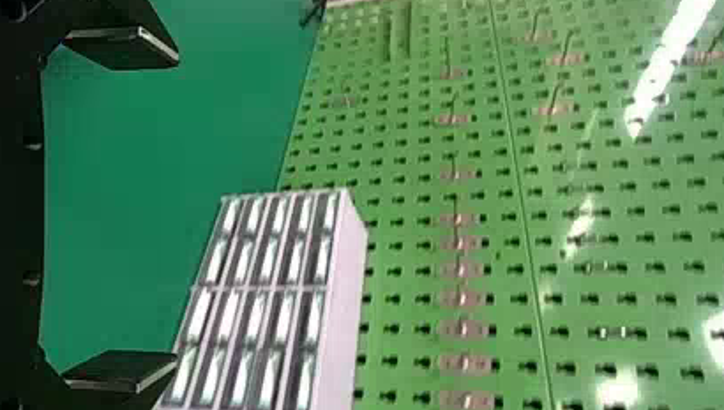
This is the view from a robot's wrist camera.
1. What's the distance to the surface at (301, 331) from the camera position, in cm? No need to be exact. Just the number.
49
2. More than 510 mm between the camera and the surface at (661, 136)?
yes
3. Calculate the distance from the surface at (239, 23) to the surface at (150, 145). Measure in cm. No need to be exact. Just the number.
36
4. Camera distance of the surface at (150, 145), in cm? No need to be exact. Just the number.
51
